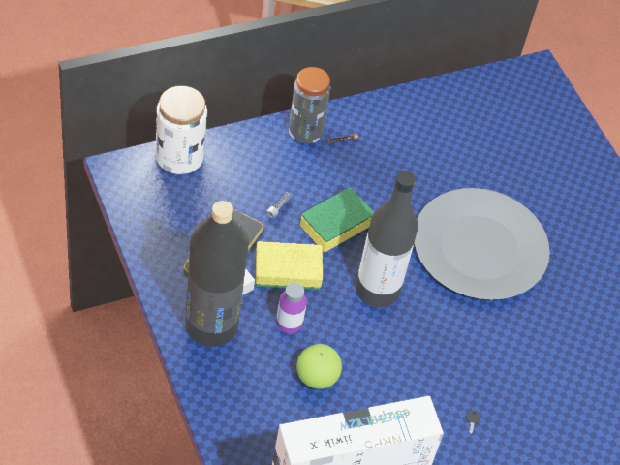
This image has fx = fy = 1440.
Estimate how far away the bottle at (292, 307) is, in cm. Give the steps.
Real span ≈ 4.0 cm
Opposite edges: (279, 305), (304, 310)
Span in pixels = √((304 − 279)² + (310 − 305)²) = 25 px
Depth = focal length × real span / span in pixels = 1440 × 4.0 / 25 = 230.4 cm
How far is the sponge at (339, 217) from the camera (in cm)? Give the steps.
Real span ≈ 11.3 cm
Opposite edges: (309, 235), (364, 203)
Span in pixels = √((364 − 309)² + (235 − 203)²) = 64 px
Depth = focal length × real span / span in pixels = 1440 × 11.3 / 64 = 254.3 cm
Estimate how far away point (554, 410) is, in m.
2.325
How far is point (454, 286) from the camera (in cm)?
243.0
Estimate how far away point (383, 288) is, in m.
2.360
